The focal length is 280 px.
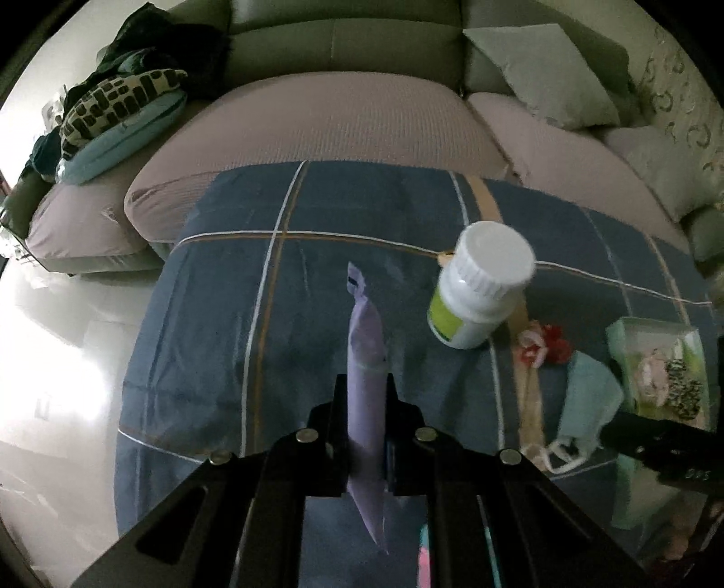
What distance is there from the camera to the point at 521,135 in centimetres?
43.6

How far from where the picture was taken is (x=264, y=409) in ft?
0.608

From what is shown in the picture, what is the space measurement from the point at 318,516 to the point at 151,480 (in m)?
0.141

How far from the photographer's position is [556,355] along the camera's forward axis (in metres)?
0.191

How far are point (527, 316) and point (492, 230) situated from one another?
0.119 meters

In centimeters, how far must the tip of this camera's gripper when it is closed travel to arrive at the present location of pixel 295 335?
9.4

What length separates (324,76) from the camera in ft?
1.676

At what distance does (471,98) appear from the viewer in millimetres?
592

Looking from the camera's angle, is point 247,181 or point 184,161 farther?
point 184,161

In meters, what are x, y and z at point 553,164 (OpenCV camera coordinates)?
(0.371, -0.284, 0.384)

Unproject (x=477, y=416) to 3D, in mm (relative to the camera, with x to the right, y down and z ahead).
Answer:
(89, 81, 190)

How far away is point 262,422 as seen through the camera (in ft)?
0.597

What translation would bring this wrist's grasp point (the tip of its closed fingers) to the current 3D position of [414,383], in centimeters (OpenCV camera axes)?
(4.1, 1.9, 7.2)

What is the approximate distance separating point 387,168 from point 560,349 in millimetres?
284

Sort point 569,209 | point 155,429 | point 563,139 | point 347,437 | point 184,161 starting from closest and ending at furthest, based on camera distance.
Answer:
point 347,437
point 155,429
point 569,209
point 184,161
point 563,139

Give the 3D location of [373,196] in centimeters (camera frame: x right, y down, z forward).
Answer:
(1.4, -12.8, 28.9)

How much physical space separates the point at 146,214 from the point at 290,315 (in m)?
0.463

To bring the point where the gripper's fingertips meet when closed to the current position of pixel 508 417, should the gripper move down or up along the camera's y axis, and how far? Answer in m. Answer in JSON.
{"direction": "down", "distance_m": 0.050}

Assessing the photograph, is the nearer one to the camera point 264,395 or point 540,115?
point 264,395

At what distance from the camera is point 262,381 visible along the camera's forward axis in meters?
0.192

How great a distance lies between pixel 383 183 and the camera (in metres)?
0.302

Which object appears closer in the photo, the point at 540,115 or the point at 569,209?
the point at 569,209

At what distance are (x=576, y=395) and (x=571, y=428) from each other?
3.1cm

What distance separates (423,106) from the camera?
435 millimetres

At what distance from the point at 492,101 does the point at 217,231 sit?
0.769 m

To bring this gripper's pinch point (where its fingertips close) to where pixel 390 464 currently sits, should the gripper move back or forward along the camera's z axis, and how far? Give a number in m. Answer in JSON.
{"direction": "back", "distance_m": 0.060}

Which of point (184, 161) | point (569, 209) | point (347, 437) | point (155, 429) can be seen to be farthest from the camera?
point (184, 161)
